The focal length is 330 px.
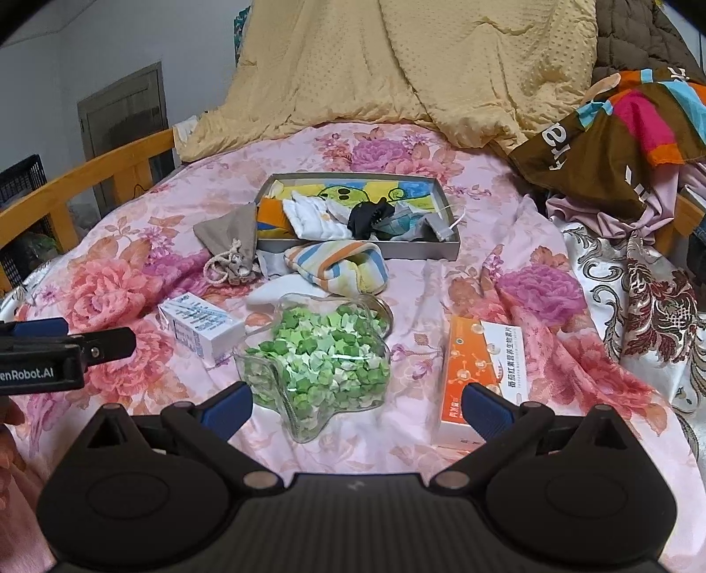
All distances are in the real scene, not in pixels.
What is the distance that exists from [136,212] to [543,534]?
0.59m

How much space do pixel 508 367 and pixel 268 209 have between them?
15.70 inches

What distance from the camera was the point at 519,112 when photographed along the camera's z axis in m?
0.63

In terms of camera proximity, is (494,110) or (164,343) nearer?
(164,343)

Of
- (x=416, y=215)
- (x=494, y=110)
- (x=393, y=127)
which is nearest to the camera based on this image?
(x=416, y=215)

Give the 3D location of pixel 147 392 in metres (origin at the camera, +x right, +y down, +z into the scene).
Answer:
(-0.209, 0.086, 0.270)

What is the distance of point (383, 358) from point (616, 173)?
475mm

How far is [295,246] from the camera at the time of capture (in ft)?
1.51

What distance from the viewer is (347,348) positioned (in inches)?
11.45

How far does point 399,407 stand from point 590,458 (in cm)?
24.3

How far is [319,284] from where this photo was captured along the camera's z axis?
40.5 centimetres

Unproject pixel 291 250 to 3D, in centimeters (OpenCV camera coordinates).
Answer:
(-9.2, -7.7, 44.7)

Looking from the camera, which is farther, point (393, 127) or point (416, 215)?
point (393, 127)

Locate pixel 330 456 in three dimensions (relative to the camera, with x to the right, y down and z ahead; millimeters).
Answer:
(-22, 126, 254)

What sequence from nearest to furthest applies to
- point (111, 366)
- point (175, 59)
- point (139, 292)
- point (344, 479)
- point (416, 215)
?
point (344, 479) < point (111, 366) < point (139, 292) < point (416, 215) < point (175, 59)

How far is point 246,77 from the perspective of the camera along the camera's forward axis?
913 mm

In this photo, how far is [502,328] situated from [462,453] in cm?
13.3

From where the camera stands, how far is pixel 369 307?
13.54 inches

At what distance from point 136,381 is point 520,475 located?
13.55 inches

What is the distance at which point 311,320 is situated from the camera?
1.073 ft

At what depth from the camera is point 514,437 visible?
69mm

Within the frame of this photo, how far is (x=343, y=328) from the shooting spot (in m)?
0.32

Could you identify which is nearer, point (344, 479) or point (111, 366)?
point (344, 479)
